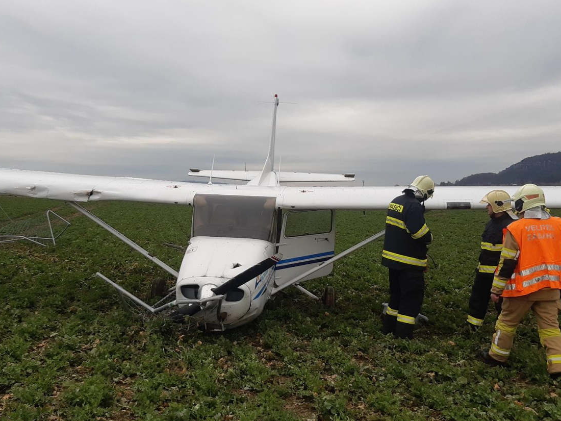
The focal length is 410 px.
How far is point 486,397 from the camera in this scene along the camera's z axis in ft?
16.4

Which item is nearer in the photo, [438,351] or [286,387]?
[286,387]

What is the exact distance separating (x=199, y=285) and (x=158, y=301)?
295 centimetres

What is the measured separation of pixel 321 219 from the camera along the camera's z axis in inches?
342

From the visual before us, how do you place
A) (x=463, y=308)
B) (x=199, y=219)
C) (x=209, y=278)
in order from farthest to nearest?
(x=463, y=308)
(x=199, y=219)
(x=209, y=278)

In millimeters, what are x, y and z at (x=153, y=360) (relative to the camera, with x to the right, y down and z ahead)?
(-1759, 2075, 5494)

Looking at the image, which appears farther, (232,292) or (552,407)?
(232,292)

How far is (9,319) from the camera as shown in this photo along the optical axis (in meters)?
6.85

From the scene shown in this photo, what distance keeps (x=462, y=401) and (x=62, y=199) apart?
732cm

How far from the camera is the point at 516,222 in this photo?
5.77m

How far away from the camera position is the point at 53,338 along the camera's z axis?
629 cm

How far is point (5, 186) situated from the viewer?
24.7 feet

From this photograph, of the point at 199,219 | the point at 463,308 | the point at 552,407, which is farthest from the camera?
the point at 463,308

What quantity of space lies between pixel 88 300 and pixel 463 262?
1158cm

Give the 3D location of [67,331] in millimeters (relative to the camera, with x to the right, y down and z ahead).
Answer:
(-3525, 2012, 6440)

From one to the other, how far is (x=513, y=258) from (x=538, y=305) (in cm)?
68

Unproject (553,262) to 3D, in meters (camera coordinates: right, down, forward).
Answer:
(3.39, 0.66, 5.56)

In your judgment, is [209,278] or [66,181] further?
[66,181]

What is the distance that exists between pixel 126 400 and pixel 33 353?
2.13 m

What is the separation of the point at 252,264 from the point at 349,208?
7.57ft

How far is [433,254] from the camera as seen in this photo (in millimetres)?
15656

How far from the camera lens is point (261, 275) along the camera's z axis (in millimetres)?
6490

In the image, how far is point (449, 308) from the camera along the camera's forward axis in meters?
8.72
